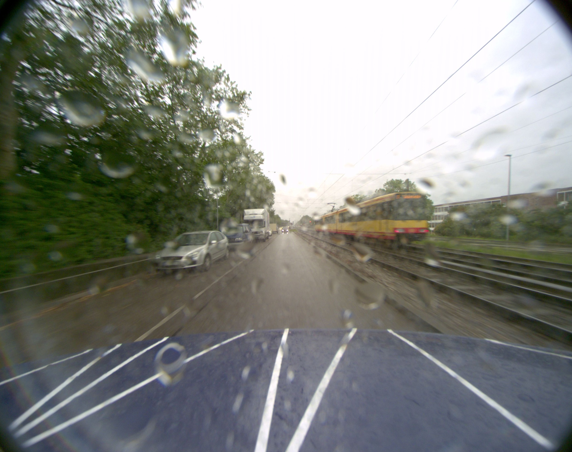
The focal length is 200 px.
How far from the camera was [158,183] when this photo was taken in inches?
523

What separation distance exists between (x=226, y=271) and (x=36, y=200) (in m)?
7.33

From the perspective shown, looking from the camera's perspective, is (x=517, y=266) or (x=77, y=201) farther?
(x=77, y=201)

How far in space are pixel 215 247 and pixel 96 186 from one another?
8.25 m

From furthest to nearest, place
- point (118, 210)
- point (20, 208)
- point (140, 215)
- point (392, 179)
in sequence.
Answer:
point (392, 179) > point (140, 215) > point (118, 210) > point (20, 208)

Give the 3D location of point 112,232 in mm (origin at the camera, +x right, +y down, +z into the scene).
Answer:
(-8057, 217, 9252)

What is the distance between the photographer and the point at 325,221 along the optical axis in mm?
34054

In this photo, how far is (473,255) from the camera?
33.6ft

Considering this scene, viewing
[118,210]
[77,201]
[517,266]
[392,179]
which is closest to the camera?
[517,266]

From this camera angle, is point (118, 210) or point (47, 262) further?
point (118, 210)

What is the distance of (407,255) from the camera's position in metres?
11.1

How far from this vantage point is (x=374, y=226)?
14.2 metres

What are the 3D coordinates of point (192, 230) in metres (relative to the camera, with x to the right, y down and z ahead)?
(-7.93, 0.20, 16.73)

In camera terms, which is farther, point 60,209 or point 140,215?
point 140,215

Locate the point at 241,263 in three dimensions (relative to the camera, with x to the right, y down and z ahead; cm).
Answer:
(-215, 166, 959)

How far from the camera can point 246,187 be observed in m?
45.4

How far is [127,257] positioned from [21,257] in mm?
4125

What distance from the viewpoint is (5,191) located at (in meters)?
6.71

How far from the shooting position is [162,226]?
46.2 ft

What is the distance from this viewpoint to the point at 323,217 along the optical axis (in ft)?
117

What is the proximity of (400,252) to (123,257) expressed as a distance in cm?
1518

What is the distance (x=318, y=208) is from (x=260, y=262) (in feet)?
118

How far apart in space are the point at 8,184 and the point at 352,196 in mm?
80079
